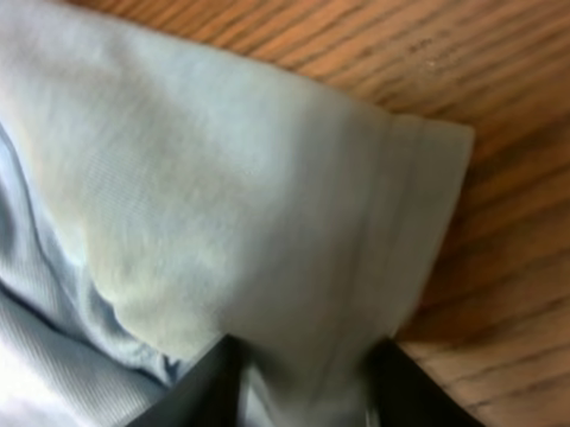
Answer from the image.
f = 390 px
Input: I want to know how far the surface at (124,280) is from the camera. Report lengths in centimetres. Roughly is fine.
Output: 12
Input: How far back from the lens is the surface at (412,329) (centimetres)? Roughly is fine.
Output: 10
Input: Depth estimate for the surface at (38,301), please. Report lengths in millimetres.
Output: 135
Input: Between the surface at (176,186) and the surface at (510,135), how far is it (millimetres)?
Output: 84
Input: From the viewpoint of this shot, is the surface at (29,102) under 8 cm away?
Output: No
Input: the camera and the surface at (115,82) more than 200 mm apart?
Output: No
